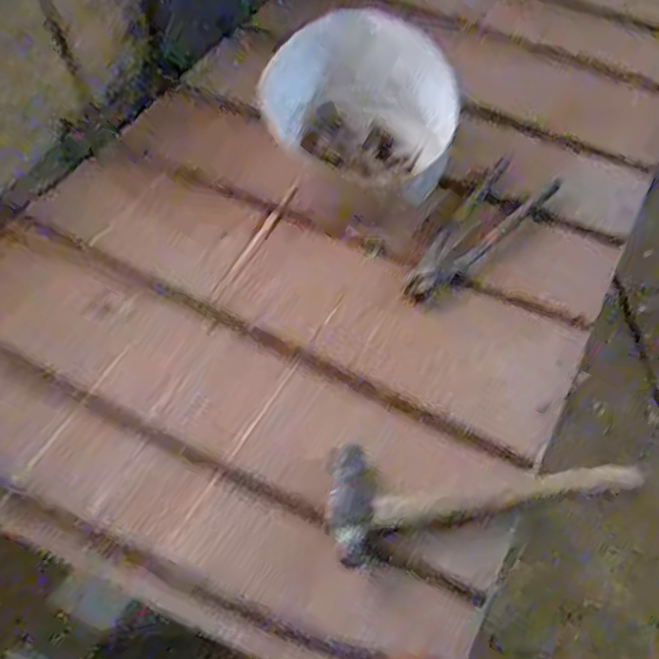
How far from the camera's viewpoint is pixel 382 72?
0.687 m

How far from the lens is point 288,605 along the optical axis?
450 mm

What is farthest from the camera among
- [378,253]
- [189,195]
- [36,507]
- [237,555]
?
[189,195]

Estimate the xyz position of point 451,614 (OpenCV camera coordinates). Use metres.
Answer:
(0.086, 0.203, 0.430)

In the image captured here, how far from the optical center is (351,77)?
69.6cm

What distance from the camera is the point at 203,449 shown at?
1.731 ft

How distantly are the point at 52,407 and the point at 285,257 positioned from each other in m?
0.249

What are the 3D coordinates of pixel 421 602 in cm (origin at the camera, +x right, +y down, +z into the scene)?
(6.6, 19.7, 43.9)

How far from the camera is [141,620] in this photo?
46.6 cm

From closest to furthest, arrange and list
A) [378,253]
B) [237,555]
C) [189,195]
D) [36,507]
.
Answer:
[237,555], [36,507], [378,253], [189,195]

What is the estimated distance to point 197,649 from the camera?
449mm

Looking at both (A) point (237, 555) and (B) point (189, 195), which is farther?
(B) point (189, 195)

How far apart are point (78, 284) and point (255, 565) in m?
0.327

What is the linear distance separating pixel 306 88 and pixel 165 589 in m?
0.501

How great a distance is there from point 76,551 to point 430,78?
53.9 cm

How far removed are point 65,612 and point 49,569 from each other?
0.126ft

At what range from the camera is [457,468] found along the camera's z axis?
48.8 cm

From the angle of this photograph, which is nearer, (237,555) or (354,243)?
(237,555)

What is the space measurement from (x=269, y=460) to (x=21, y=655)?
0.669 ft

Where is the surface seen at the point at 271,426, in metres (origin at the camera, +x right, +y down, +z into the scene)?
(-0.045, 0.081, 0.536)

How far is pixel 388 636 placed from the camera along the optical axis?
1.402 ft

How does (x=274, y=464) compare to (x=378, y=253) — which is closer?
(x=274, y=464)

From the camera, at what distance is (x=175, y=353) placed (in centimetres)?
59.6
